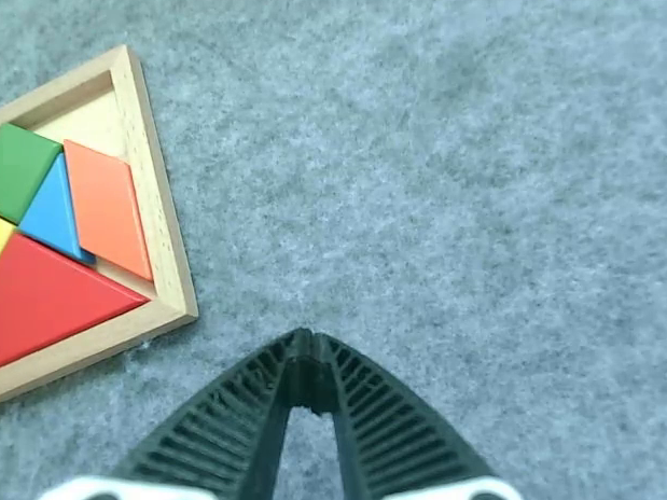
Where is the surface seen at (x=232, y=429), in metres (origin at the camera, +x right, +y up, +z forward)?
(-0.019, -0.033, 0.091)

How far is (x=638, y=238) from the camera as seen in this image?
0.14 m

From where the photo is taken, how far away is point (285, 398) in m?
0.11

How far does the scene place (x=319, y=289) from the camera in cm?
15.8

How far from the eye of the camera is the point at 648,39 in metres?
0.15

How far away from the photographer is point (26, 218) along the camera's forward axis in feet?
0.62

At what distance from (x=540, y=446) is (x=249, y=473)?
0.280ft

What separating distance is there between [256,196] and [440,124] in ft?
0.22

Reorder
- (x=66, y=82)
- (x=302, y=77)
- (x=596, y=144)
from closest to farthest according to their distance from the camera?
1. (x=596, y=144)
2. (x=302, y=77)
3. (x=66, y=82)

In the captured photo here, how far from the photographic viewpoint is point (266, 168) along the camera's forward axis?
0.579 feet

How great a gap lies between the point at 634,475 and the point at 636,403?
18 mm

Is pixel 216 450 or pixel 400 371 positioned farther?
pixel 400 371

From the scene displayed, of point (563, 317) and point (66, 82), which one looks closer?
point (563, 317)

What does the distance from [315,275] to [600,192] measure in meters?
0.09

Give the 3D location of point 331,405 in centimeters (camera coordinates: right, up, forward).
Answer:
(0.0, -3.5, 10.8)

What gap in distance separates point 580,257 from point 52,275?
0.18 meters

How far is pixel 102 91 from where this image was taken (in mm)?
204

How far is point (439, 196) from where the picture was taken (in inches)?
6.14

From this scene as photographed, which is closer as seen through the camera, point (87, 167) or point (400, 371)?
point (400, 371)

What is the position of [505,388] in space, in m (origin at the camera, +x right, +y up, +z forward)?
(0.048, -0.039, 0.136)

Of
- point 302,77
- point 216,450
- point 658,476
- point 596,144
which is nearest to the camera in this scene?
point 216,450

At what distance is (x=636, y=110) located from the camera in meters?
0.15

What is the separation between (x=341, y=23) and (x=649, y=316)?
0.14 meters
